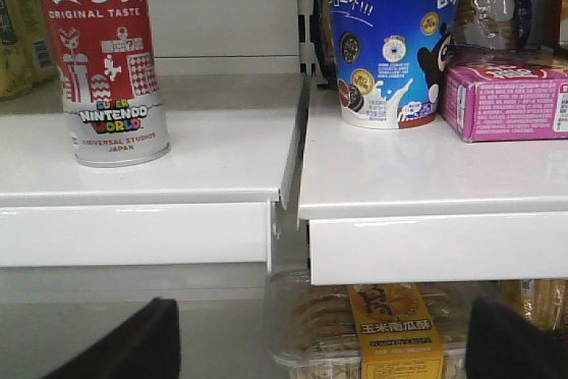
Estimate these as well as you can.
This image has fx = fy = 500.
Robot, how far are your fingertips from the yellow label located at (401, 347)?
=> 34.1 centimetres.
